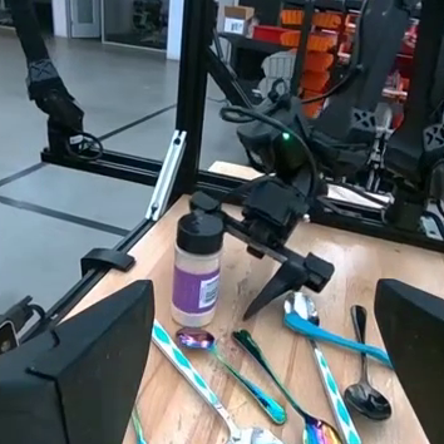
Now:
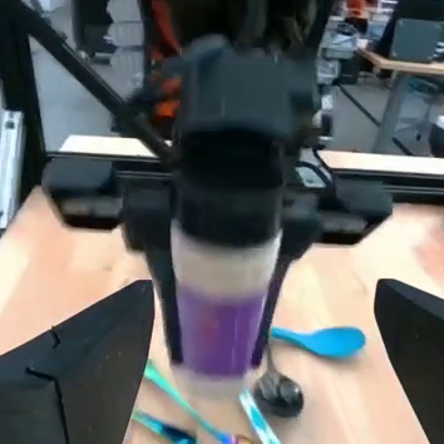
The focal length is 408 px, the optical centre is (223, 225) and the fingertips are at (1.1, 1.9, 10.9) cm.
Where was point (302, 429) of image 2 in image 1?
[385, 435]
